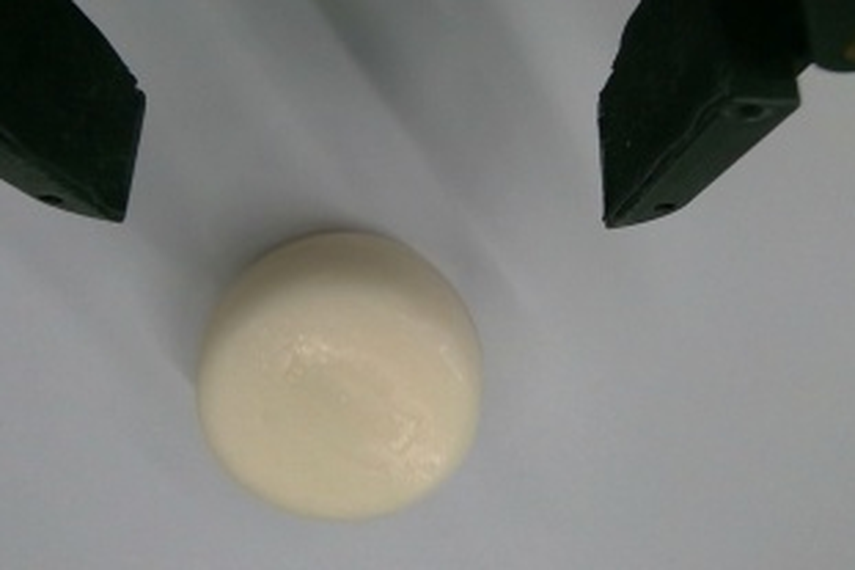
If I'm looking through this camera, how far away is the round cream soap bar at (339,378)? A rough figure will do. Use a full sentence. Measured from the camera, the round cream soap bar at (339,378) is 130 mm away.
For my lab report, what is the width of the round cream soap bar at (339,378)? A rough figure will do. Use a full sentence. Edge to edge, the round cream soap bar at (339,378) spans 62 mm.
